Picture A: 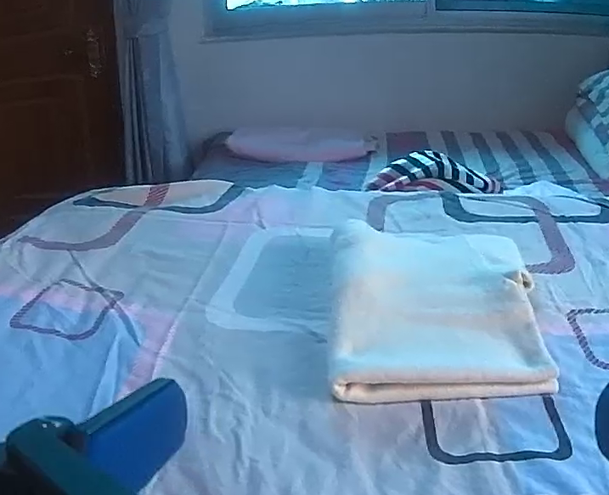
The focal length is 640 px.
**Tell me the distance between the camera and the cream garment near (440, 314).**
1.8 feet

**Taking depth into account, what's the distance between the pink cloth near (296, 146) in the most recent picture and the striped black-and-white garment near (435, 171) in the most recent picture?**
2.8 feet

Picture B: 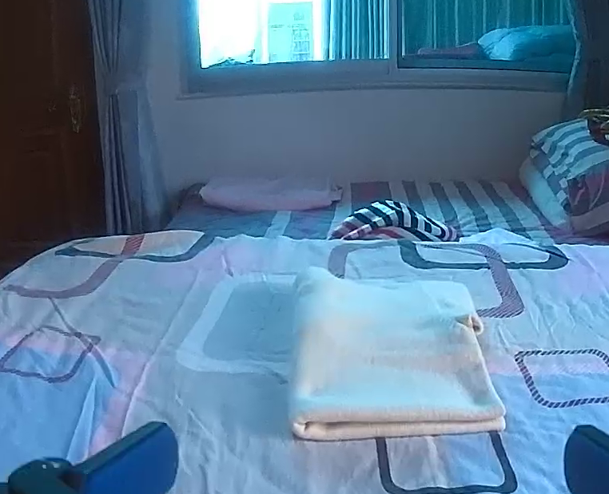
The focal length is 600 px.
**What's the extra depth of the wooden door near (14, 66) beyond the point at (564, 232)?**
2.0 feet

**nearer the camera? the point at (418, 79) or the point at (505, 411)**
The point at (505, 411)

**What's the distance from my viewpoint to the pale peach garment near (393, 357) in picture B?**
1.8 feet

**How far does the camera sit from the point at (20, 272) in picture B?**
2.7 feet

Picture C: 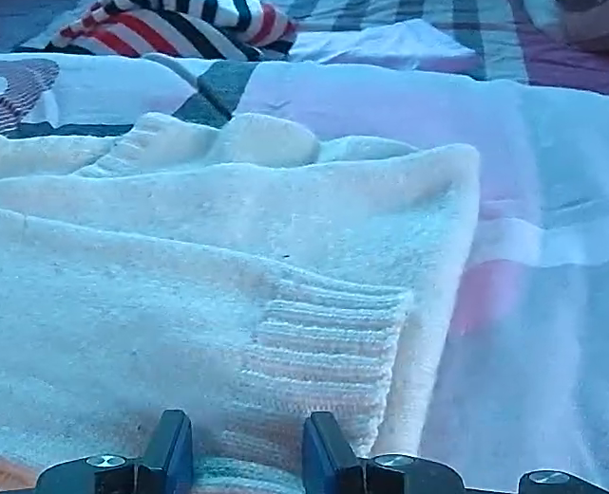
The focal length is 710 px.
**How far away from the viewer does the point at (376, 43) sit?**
3.3 feet

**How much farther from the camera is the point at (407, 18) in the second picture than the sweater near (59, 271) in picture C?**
7.0 feet

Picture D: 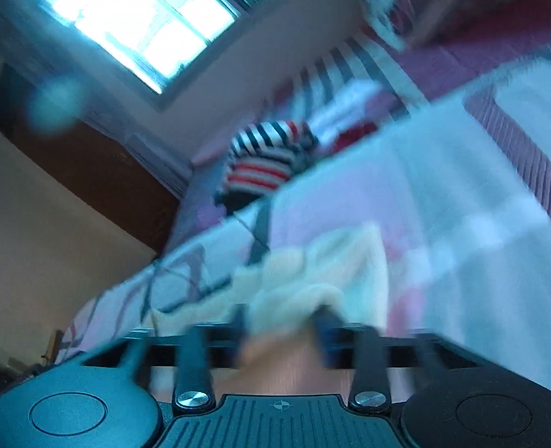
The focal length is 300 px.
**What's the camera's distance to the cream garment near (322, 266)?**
0.6 feet

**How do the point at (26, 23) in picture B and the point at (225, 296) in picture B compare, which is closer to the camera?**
The point at (225, 296) in picture B

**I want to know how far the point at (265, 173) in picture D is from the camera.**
2.5 feet

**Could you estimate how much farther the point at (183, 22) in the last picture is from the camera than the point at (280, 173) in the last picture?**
2.5 feet

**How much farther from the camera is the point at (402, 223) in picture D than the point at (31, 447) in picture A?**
0.3 feet

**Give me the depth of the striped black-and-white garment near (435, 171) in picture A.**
4.5 feet

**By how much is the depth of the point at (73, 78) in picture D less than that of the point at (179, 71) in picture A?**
3.0 feet

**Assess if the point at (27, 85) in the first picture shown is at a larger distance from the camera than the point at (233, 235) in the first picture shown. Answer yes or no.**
Yes

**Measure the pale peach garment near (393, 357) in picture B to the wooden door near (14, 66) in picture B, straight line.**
8.0 feet

